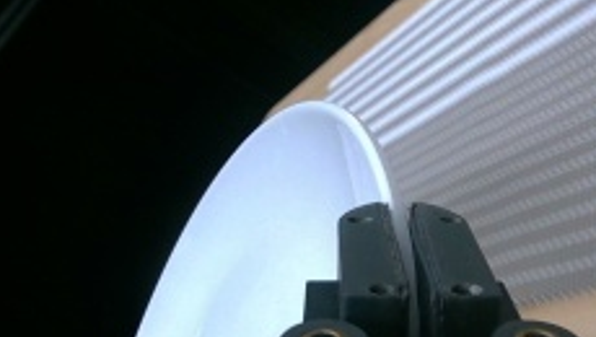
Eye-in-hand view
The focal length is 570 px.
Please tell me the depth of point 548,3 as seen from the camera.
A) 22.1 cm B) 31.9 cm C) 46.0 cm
B) 31.9 cm
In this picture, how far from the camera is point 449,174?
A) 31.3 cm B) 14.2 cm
A) 31.3 cm
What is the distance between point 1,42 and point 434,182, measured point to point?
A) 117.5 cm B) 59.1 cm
A) 117.5 cm
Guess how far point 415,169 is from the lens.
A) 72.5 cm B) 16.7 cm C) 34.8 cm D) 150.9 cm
C) 34.8 cm
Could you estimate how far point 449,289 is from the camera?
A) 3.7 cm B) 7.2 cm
B) 7.2 cm
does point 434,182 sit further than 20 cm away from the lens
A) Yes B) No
A) Yes
